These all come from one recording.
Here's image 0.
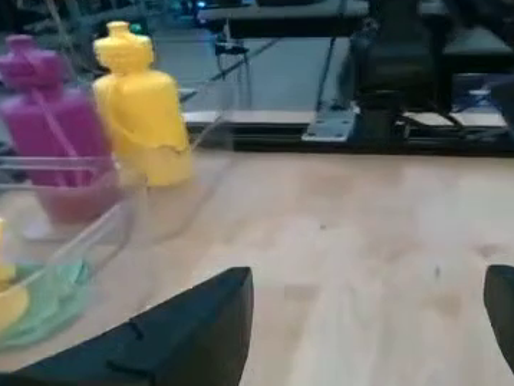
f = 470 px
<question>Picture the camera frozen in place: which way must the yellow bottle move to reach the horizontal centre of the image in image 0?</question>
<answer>right</answer>
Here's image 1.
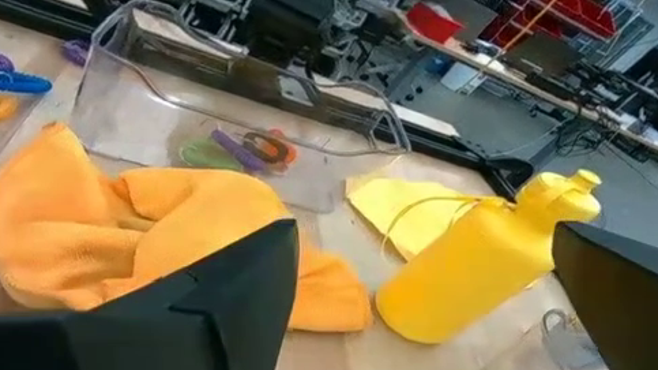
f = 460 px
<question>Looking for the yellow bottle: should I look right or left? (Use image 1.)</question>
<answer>right</answer>
